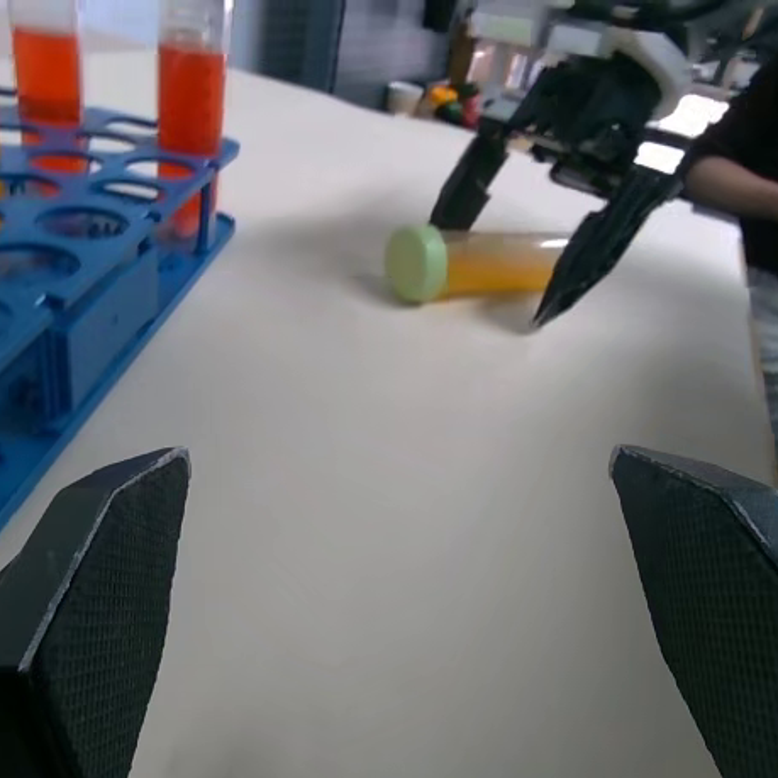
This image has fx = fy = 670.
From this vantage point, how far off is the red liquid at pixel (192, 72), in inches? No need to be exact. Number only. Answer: 11
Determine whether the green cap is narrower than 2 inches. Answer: yes
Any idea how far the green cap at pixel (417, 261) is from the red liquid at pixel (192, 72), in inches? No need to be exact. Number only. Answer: 5
